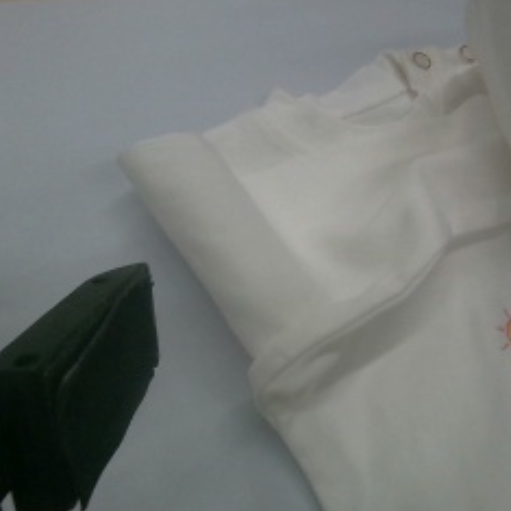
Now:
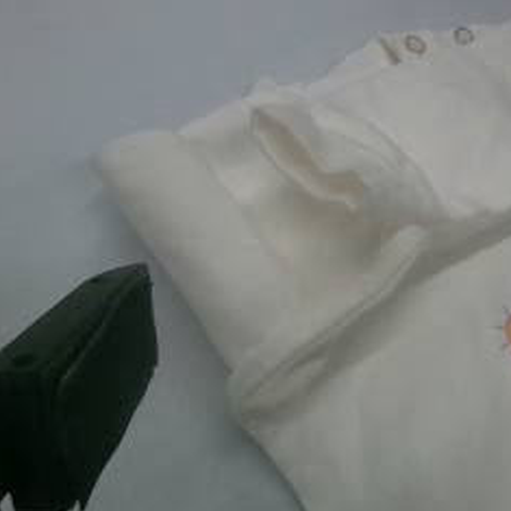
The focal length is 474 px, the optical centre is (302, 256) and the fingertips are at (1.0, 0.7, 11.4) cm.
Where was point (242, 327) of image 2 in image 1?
[263, 318]
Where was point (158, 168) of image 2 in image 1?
[184, 168]
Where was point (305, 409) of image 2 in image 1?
[319, 400]
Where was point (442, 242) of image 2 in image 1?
[448, 246]
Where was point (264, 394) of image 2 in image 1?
[284, 381]
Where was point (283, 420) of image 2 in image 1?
[299, 409]
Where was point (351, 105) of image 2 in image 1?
[360, 114]
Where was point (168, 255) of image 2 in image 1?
[192, 249]
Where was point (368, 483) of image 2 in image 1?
[376, 473]
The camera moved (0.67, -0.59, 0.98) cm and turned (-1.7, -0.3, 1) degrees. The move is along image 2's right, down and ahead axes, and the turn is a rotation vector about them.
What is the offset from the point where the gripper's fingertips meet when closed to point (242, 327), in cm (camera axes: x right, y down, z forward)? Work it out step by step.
Match in image 1: (263, 318)
Lens distortion: small
Corrected for the turn = (263, 318) rotated by (1.7, 0.3, -1) degrees = (267, 304)
Parallax in x = 267 - 242 = 25 px
Pixels from centre = 267 - 302 = -35 px
Depth = (focal length * move right - pixels from centre * move ahead) / parallax = (474 * 0.67 - (-35) * 0.98) / 25 = (317.58 - (-34.3)) / 25 = 351.88 / 25 = 14.1 cm
Right of the camera = (x - centre x) * depth / focal length = (242 - 302) * 14.1 / 474 = -1.8 cm
Down from the camera = (y - centre y) * depth / focal length = (327 - 256) * 14.1 / 474 = 2.1 cm
From the fingertips = (right, down, depth) - fingertips = (-1.8, 2.1, 14.1) - (1.0, 0.7, 11.4) = (-2.8, 1.4, 2.7) cm
Would the fingertips close on that exact spot? no
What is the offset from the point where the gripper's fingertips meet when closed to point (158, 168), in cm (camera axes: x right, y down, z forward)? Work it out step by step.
Match in image 1: (184, 168)
Lens distortion: small
Corrected for the turn = (184, 168) rotated by (1.7, 0.3, -1) degrees = (184, 156)
Parallax in x = 184 - 158 = 26 px
Pixels from centre = 184 - 302 = -118 px
Depth = (focal length * move right - pixels from centre * move ahead) / parallax = (474 * 0.67 - (-118) * 0.98) / 26 = (317.58 - (-115.64)) / 26 = 433.22 / 26 = 16.7 cm
Right of the camera = (x - centre x) * depth / focal length = (158 - 302) * 16.7 / 474 = -5.1 cm
Down from the camera = (y - centre y) * depth / focal length = (168 - 256) * 16.7 / 474 = -3.1 cm
From the fingertips = (right, down, depth) - fingertips = (-5.1, -3.1, 16.7) - (1.0, 0.7, 11.4) = (-6.1, -3.8, 5.3) cm
Would the fingertips close on that exact spot? no
